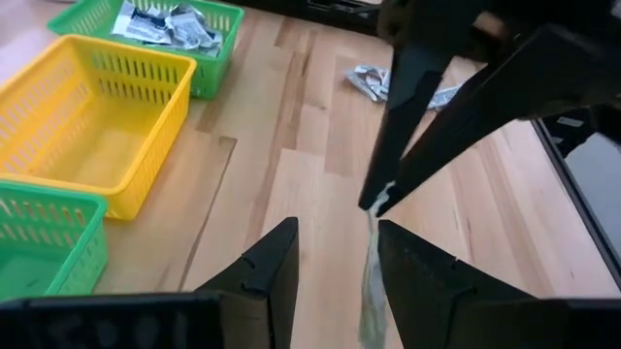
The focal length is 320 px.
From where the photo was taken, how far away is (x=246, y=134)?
31.3 centimetres

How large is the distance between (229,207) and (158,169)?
0.226 ft

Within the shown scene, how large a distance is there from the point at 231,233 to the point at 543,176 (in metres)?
0.349

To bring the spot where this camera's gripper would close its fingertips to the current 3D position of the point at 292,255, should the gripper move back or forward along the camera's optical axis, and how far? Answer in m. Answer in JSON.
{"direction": "back", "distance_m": 0.025}

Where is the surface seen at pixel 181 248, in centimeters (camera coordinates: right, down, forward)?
(-9.6, 5.2, 22.9)

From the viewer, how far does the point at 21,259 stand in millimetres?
203

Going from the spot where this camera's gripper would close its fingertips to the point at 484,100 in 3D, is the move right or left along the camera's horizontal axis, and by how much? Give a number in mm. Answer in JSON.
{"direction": "right", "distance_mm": 44}

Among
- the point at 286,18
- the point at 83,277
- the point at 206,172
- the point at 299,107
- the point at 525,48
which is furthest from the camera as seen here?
the point at 286,18

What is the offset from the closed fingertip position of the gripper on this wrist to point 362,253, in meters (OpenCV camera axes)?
(0.030, 0.042, 0.144)

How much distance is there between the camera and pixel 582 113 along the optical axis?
54.2cm

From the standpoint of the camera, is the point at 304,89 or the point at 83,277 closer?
the point at 83,277

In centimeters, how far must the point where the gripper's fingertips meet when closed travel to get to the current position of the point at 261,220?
15.6

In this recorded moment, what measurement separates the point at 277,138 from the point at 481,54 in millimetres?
222

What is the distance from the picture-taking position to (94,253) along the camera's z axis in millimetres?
185

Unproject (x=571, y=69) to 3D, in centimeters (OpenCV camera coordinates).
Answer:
(7.1, -3.0, 8.6)

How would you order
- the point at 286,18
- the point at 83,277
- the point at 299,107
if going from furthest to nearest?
the point at 286,18, the point at 299,107, the point at 83,277

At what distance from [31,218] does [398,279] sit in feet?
0.729

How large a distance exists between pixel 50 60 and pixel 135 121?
74 mm

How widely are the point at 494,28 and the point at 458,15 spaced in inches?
1.11

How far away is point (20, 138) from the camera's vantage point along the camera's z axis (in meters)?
0.230

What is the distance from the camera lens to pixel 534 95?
0.093 metres

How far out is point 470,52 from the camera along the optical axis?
0.397 ft

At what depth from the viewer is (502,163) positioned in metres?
0.357

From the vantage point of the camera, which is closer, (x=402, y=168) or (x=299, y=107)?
(x=402, y=168)

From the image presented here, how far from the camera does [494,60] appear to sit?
0.101 metres

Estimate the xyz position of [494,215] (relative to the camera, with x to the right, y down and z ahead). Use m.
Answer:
(0.177, 0.037, 0.305)

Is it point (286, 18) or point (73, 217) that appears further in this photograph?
point (286, 18)
